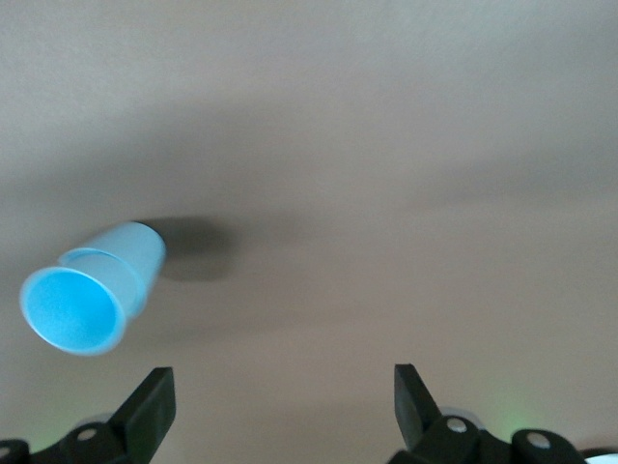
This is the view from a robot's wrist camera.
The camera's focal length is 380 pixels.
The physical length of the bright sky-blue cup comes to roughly 130 millimeters.
